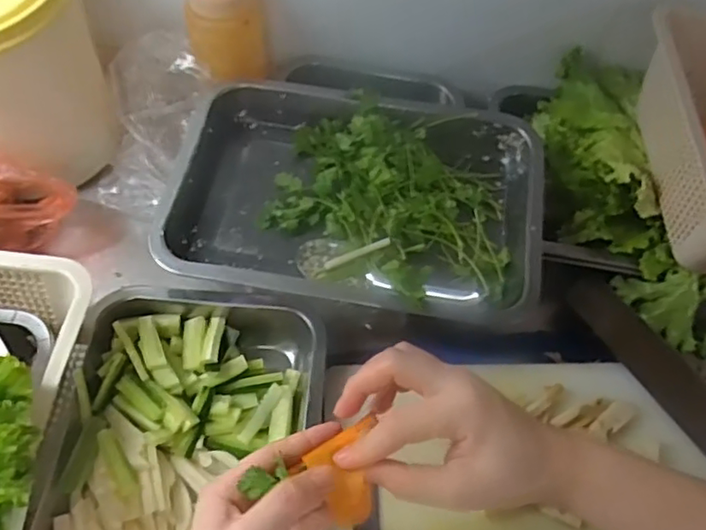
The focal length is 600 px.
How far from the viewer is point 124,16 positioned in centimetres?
60.1

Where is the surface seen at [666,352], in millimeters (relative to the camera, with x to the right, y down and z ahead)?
(267, 75, 509)

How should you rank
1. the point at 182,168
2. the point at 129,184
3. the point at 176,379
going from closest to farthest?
the point at 176,379
the point at 182,168
the point at 129,184

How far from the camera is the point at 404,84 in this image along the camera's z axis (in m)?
0.626

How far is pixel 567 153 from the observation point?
22.08 inches

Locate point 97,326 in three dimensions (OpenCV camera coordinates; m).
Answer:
(-0.203, 0.049, 0.475)

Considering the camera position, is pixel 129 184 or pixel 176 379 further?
pixel 129 184

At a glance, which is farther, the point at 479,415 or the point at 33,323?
the point at 33,323

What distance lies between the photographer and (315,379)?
0.457 meters

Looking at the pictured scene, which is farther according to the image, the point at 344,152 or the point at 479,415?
the point at 344,152

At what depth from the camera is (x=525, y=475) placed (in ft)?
1.020

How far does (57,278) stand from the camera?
1.478ft

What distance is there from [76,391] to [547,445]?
0.335 m

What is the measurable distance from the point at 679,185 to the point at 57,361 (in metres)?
0.491

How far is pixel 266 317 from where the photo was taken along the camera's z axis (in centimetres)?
52.8

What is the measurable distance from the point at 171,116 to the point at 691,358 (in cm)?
52.0

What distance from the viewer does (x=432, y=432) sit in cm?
31.1

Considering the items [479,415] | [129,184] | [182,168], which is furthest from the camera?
[129,184]

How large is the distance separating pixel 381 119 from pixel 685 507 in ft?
1.216

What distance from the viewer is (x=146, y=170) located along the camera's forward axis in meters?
0.581

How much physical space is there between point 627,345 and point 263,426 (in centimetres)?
31.4

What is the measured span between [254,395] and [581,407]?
0.862 ft

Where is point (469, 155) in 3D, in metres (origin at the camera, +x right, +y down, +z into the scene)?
(0.111, -0.104, 0.568)
